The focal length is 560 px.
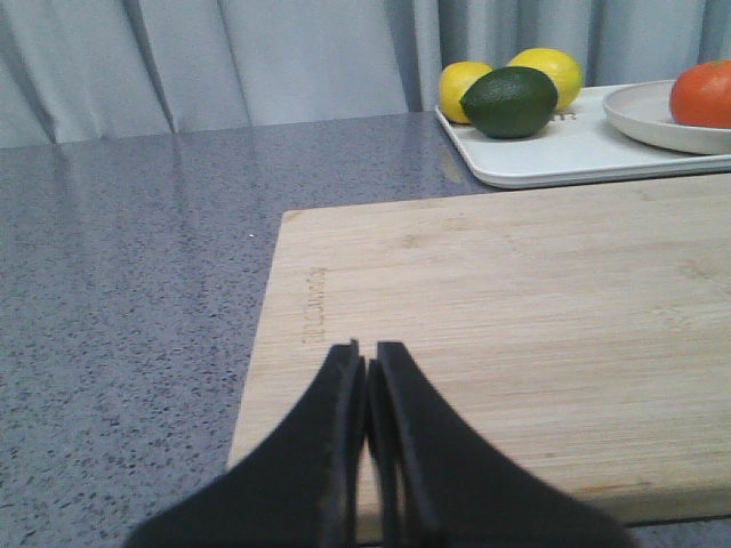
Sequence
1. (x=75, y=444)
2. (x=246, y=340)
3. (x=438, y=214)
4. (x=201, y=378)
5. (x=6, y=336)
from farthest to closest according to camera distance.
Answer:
1. (x=438, y=214)
2. (x=6, y=336)
3. (x=246, y=340)
4. (x=201, y=378)
5. (x=75, y=444)

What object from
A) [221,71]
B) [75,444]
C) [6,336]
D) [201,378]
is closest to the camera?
[75,444]

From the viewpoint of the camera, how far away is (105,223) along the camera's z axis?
0.42m

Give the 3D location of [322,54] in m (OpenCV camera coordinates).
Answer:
(-0.047, -0.213, 0.611)

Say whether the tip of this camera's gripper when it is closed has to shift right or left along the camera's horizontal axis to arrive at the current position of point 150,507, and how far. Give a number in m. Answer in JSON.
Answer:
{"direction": "left", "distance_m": 0.072}

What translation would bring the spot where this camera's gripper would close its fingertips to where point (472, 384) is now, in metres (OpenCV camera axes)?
(0.040, 0.016, 0.092)

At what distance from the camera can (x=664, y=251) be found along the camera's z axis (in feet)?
0.94

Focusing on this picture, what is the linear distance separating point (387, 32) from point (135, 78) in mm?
272

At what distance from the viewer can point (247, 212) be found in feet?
1.36

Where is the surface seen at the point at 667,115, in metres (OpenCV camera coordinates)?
(0.284, -0.127, 0.536)

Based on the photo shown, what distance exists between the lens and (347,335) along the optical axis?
0.24 meters

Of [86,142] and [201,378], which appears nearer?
[201,378]

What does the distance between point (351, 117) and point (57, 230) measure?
0.34m

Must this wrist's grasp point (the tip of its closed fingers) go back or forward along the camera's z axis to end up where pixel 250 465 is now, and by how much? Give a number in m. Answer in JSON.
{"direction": "back", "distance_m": 0.047}

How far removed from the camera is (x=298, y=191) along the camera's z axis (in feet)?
1.47

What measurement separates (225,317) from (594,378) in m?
0.18

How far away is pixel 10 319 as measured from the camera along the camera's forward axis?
12.07 inches

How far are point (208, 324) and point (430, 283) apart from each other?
0.11 m

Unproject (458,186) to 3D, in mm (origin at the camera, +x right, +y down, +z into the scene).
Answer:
(71, -49, 430)

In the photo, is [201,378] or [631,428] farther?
[201,378]

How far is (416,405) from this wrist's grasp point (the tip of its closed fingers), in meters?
0.03

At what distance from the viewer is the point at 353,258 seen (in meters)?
0.30

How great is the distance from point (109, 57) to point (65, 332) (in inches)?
15.64

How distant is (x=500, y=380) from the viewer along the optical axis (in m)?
0.21

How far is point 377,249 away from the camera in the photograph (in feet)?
1.02

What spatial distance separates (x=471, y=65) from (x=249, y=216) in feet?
0.93

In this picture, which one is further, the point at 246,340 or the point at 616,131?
the point at 616,131
